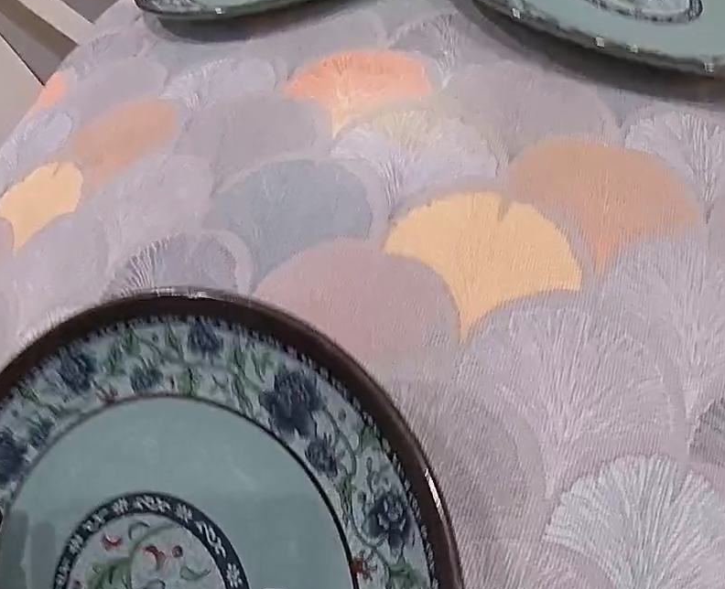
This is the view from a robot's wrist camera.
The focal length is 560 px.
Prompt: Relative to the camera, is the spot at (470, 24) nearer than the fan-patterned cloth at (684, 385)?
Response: no

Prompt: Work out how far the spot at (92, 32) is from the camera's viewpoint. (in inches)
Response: about 11.3in

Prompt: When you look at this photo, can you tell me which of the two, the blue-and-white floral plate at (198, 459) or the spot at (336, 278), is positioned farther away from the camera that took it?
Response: the spot at (336, 278)

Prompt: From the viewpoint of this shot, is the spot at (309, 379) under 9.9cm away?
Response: no

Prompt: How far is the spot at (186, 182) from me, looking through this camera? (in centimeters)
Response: about 20.0cm

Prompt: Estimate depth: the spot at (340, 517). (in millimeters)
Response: about 114mm

